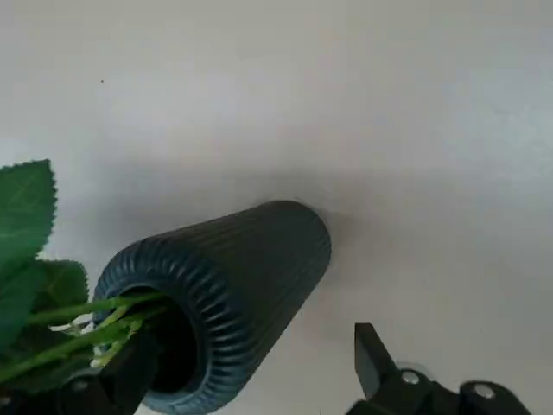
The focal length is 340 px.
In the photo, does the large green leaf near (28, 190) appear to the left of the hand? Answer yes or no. Yes
